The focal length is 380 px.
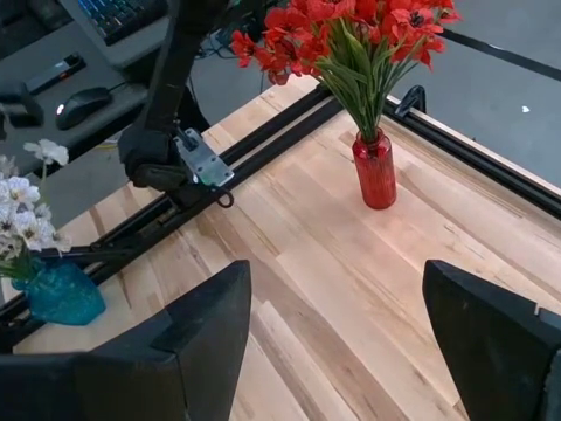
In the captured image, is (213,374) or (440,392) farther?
(440,392)

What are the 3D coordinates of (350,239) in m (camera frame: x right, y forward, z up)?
(0.103, 0.554, -0.042)

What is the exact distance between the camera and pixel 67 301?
559mm

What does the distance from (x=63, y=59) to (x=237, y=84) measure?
4.822 feet

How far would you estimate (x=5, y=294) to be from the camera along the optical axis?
68.2 cm

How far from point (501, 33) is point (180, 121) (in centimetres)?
202.6

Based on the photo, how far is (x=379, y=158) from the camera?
488 mm

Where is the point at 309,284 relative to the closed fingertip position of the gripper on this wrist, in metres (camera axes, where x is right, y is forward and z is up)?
(0.022, 0.423, -0.085)

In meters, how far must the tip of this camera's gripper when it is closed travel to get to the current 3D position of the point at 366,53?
0.28

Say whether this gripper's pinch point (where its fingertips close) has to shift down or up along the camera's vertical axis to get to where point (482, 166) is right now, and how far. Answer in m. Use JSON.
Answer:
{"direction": "up", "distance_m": 0.085}

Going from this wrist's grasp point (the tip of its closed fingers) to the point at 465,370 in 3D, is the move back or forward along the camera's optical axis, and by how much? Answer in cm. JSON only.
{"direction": "back", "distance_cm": 2.8}

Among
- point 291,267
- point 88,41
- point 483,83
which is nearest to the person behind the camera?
point 291,267

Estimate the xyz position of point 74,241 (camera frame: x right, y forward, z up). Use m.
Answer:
(-0.380, 0.728, -0.057)

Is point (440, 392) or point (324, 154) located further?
point (324, 154)

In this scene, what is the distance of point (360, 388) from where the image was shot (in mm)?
433

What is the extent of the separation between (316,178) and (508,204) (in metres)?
0.30

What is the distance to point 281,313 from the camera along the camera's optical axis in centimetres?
51.8

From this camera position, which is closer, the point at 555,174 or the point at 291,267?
the point at 291,267

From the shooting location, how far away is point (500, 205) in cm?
50.9

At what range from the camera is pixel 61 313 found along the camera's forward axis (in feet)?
1.84

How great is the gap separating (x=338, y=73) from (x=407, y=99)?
0.34m

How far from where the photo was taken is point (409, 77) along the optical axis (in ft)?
6.71

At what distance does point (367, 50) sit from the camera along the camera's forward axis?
335mm

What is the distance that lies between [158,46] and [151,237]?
0.41m

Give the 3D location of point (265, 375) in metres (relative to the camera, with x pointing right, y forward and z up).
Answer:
(-0.017, 0.476, -0.207)

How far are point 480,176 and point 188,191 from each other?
18.41 inches

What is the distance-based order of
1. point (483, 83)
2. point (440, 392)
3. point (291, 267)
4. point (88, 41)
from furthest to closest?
point (483, 83) → point (88, 41) → point (291, 267) → point (440, 392)
